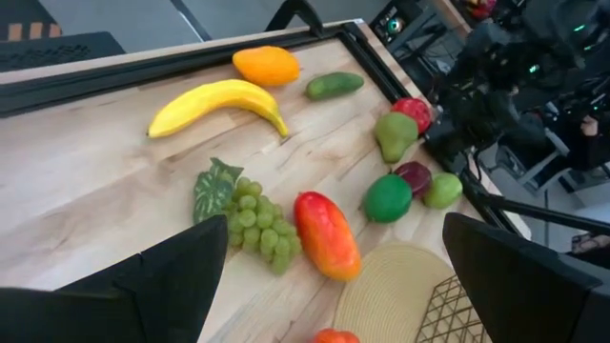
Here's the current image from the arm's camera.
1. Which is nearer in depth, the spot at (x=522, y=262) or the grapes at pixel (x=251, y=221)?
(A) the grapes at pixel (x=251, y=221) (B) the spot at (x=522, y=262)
(B)
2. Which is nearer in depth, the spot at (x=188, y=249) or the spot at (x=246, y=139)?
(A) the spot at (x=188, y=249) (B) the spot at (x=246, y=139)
(A)
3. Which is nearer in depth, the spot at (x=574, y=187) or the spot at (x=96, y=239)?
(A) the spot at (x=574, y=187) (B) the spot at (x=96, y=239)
(B)
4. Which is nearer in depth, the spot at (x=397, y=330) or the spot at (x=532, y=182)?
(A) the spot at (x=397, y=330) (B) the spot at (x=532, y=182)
(A)
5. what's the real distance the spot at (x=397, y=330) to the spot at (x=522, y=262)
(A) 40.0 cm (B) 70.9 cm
(A)
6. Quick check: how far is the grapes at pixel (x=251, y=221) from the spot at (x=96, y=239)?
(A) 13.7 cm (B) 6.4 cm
(A)
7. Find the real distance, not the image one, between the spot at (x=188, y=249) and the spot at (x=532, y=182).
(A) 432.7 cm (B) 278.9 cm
(B)
